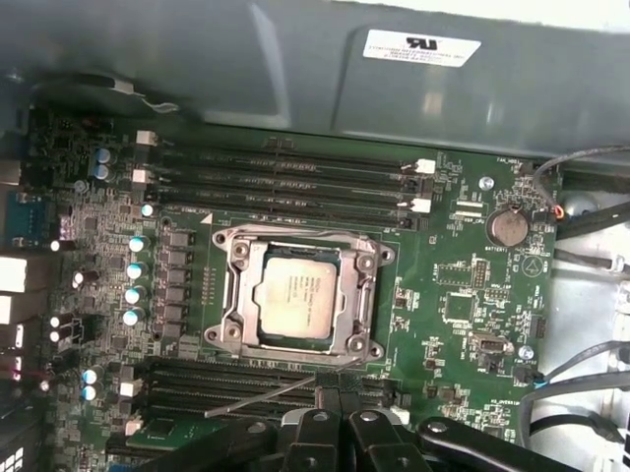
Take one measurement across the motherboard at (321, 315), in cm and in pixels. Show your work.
True span ≈ 28.8 cm
Opposite edges: (50, 290), (542, 336)
Span in pixels = √((542 - 50)² + (336 - 290)²) = 494 px
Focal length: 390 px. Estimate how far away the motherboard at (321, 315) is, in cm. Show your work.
Distance = focal length · true span / span in pixels = 390 · 28.8 / 494 = 22.7 cm
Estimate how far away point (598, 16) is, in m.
0.073
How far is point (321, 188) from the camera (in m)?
0.223
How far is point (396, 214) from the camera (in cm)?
22.2
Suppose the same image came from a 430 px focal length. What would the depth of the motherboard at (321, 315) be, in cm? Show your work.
Distance = focal length · true span / span in pixels = 430 · 28.8 / 494 = 25.1 cm
